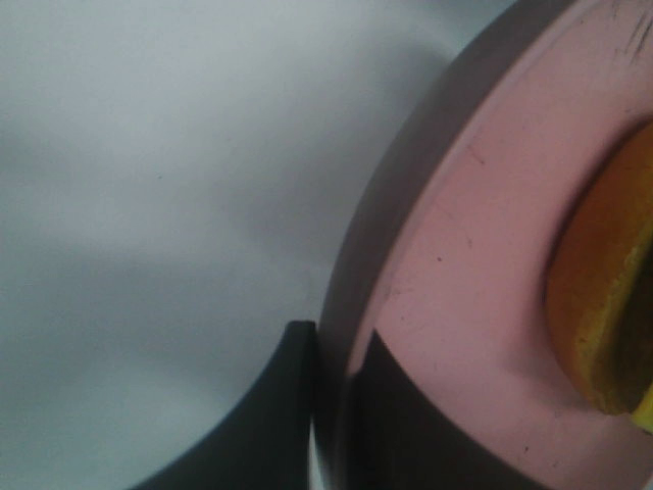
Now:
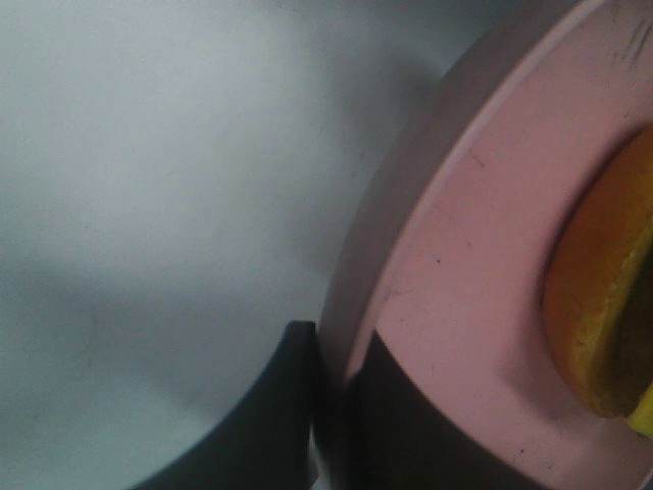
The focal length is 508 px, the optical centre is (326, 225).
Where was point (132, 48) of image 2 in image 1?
[302, 61]
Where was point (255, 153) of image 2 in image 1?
[397, 115]
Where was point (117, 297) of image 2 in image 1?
[319, 258]
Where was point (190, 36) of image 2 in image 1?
[340, 34]
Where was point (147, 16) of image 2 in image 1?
[308, 30]
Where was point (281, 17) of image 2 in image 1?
out of view
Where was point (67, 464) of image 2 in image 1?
hidden
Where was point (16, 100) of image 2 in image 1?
[234, 131]
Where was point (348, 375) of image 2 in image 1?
on the gripper
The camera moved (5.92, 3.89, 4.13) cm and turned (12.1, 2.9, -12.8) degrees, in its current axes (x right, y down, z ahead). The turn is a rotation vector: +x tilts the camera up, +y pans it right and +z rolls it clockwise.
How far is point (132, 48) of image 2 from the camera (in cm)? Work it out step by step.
Same point in image 1: (302, 61)
Lens distortion: small
With the camera's turn undone = (302, 61) rotated by (-12.1, -2.9, 12.8) degrees = (302, 168)
Parallax in x = 302 - 132 = 170 px
Pixels from centre = 302 - 326 = -24 px
Depth = (focal length * move right - pixels from centre * move ahead) / parallax = (508 * 5.92 - (-24) * 4.13) / 170 = (3007.36 - (-99.12)) / 170 = 3106.48 / 170 = 18.3 cm
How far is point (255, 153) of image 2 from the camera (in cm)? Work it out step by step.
Same point in image 1: (397, 115)
Lens distortion: small
With the camera's turn undone = (397, 115) rotated by (-12.1, -2.9, 12.8) degrees = (380, 238)
Parallax in x = 380 - 255 = 125 px
Pixels from centre = 380 - 326 = 54 px
Depth = (focal length * move right - pixels from centre * move ahead) / parallax = (508 * 5.92 - 54 * 4.13) / 125 = (3007.36 - 223.02) / 125 = 2784.34 / 125 = 22.3 cm
